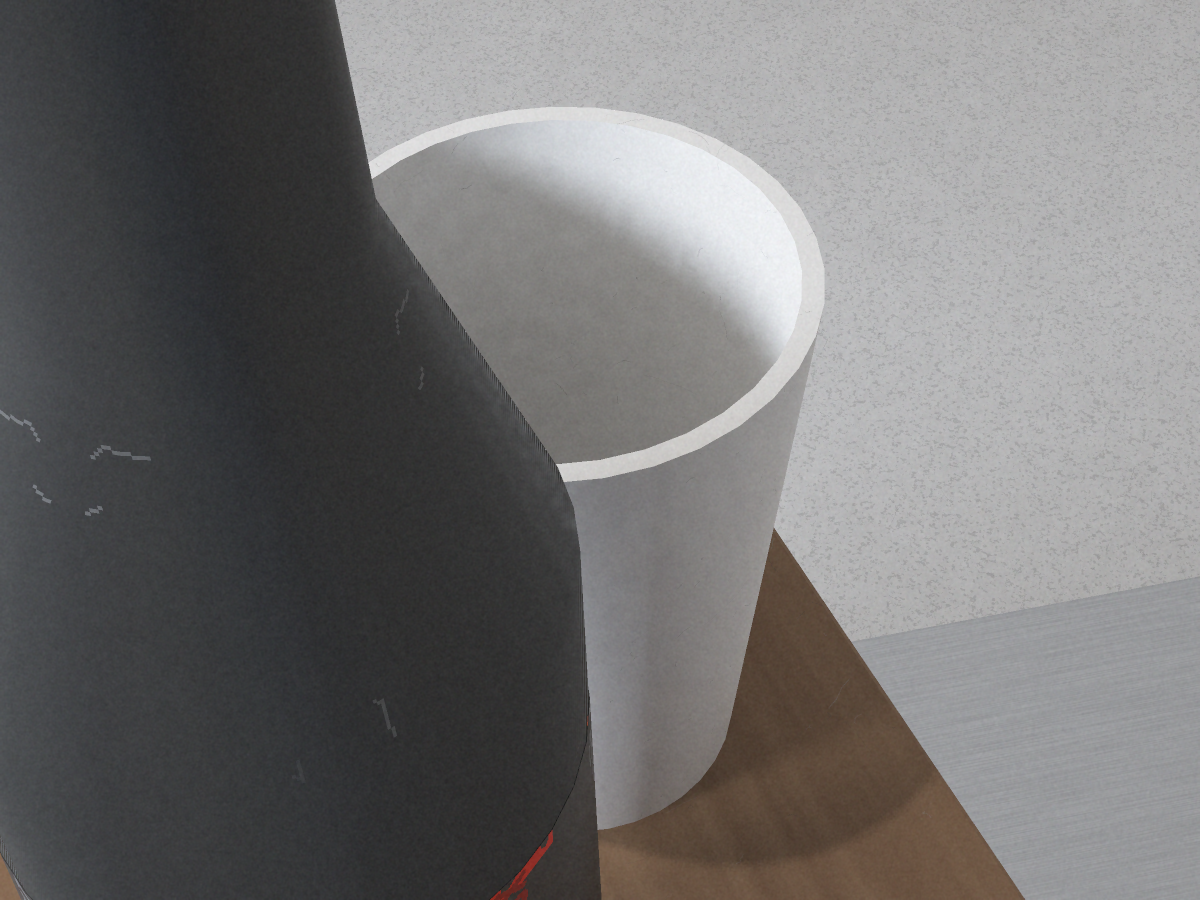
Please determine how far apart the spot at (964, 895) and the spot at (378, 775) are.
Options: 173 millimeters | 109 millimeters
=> 173 millimeters
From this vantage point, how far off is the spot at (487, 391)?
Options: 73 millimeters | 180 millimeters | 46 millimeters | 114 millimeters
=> 180 millimeters
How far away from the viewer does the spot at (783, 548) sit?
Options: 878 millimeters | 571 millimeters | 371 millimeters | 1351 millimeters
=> 371 millimeters
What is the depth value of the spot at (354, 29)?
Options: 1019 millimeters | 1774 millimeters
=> 1774 millimeters
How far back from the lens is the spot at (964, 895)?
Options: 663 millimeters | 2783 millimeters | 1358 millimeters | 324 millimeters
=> 324 millimeters
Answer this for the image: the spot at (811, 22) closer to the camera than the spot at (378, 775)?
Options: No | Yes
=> No
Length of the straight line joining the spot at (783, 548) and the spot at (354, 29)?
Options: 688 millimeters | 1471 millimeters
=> 1471 millimeters
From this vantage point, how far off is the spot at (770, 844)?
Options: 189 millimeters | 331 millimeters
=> 331 millimeters
